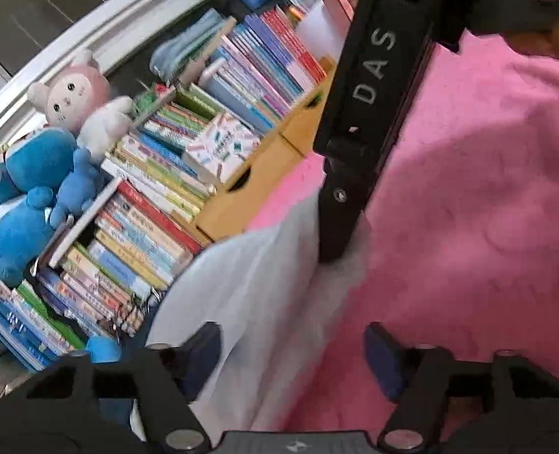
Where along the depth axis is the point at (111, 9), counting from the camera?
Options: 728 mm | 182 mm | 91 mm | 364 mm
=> 728 mm
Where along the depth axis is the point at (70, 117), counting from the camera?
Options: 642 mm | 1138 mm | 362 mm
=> 642 mm
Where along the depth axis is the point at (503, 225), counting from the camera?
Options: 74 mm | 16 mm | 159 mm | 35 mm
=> 159 mm
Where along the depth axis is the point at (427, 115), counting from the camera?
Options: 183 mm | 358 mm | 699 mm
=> 358 mm
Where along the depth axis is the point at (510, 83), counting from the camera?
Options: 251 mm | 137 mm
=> 251 mm
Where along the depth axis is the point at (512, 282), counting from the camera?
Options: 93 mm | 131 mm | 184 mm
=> 131 mm
